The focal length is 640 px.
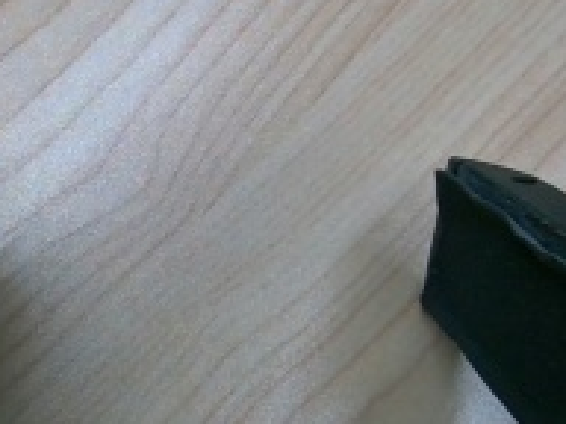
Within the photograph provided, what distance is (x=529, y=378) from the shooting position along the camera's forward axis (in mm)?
81

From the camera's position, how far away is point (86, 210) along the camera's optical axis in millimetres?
105

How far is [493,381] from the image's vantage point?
0.296ft

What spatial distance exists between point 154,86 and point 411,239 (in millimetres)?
53

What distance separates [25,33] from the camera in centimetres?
11.8

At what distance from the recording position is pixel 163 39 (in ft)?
0.402

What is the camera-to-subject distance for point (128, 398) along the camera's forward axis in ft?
0.306

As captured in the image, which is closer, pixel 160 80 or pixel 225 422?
pixel 225 422

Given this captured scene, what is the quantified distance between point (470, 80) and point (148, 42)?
0.062 meters

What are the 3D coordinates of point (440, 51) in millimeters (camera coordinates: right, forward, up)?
(30, 132, 31)

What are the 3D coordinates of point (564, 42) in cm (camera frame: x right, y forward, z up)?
(5.4, 13.8, 3.3)

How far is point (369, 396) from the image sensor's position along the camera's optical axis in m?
0.100

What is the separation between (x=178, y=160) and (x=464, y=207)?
0.158 ft

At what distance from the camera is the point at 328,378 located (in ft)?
0.330

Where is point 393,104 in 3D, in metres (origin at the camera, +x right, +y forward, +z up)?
(0.020, 0.125, 0.020)

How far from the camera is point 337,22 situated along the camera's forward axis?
13.1 centimetres

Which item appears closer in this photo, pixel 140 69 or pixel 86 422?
pixel 86 422

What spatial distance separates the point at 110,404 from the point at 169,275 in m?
0.022

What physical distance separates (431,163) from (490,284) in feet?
0.128

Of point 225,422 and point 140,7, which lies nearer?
point 225,422

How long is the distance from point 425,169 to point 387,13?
0.036 metres
